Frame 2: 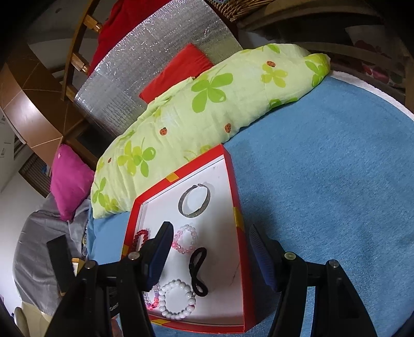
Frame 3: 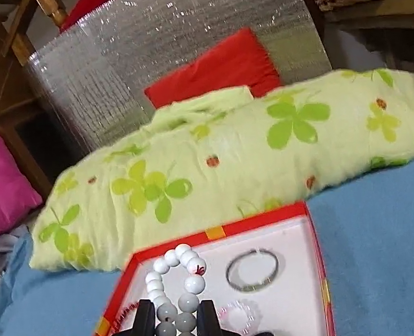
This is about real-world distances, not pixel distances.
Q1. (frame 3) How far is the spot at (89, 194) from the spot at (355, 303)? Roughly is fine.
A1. 46 centimeters

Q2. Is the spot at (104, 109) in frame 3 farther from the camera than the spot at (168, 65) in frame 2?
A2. Yep

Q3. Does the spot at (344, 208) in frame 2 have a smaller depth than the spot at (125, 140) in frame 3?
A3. Yep

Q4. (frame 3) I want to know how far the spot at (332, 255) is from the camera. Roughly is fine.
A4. 29 centimeters

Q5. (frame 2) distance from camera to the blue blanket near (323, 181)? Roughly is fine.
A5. 16 centimeters

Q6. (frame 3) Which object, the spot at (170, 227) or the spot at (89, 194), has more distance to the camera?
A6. The spot at (89, 194)

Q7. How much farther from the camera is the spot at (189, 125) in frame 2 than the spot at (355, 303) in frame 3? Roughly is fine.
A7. 8 centimeters

